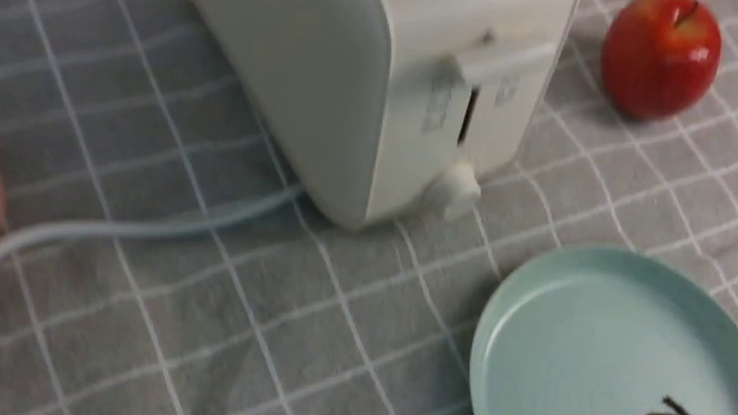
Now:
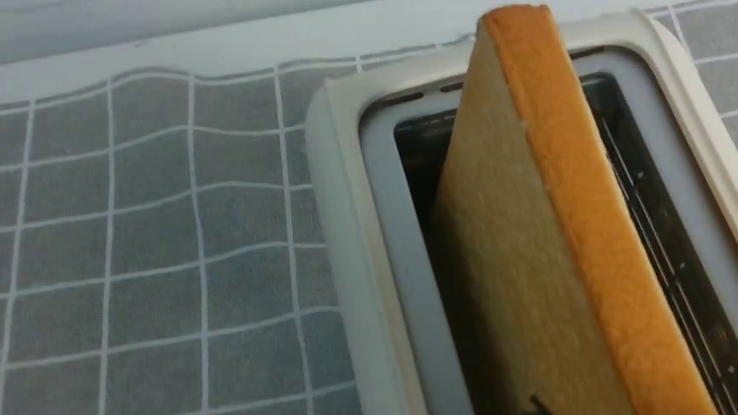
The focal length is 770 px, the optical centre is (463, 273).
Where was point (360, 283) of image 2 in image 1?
out of view
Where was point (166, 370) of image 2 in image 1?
[40, 24]
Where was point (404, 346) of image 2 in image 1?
out of view
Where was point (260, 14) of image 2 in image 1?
out of view
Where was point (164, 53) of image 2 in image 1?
out of view
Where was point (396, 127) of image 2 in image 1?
out of view
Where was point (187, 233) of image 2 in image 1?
out of view
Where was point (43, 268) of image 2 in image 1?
out of view
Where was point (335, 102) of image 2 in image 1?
out of view
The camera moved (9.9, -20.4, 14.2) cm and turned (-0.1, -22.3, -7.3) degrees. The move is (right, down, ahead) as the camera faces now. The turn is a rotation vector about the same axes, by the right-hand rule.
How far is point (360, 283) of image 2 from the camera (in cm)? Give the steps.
In image 1: out of view, so can't triangulate
Estimated depth ≈ 20.1 cm
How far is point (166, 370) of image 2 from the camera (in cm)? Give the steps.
In image 1: (40, 24)
Lens distortion: small
Without the rotation = (40, 24) rotated by (0.1, 22.3, 7.3) degrees = (405, 22)
Shift in y = 22 - 370 = -348 px
Pixels from centre = 22 - 273 = -251 px
Depth = (focal length × move down - pixels from centre × move ahead) / shift = (770 × (-20.4) - (-251) × 14.2) / (-348) = (-15708 - (-3564.2)) / (-348) = -12143.8 / (-348) = 34.9 cm
